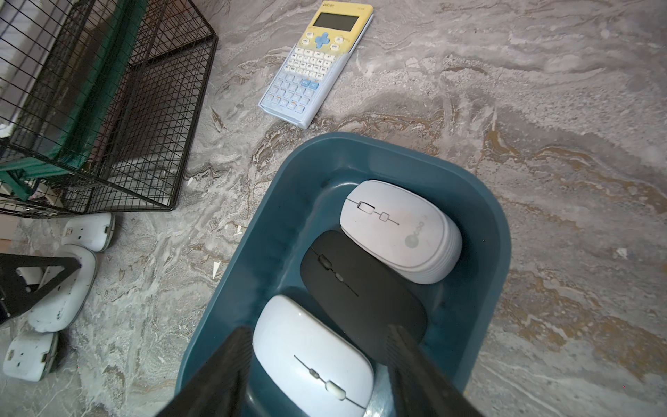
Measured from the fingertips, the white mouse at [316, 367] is eleven centimetres away.
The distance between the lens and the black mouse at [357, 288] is nineteen centimetres.
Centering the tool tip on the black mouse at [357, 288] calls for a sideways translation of three centimetres right.
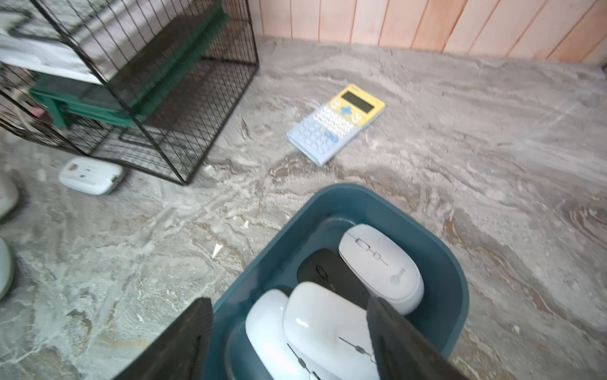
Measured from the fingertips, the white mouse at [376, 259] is seventeen centimetres away.
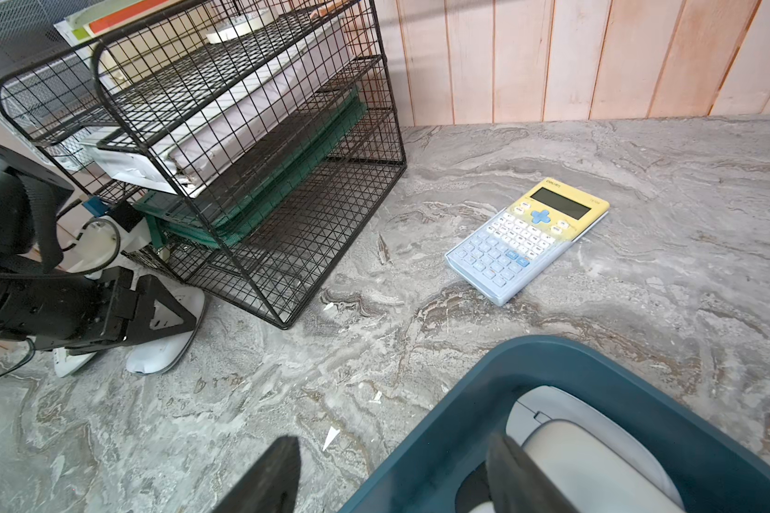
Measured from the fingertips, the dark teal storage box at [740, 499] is nineteen centimetres away.
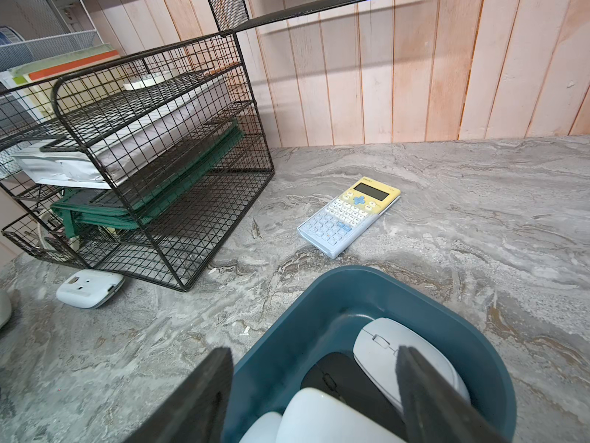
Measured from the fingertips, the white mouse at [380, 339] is sixteen centimetres away.
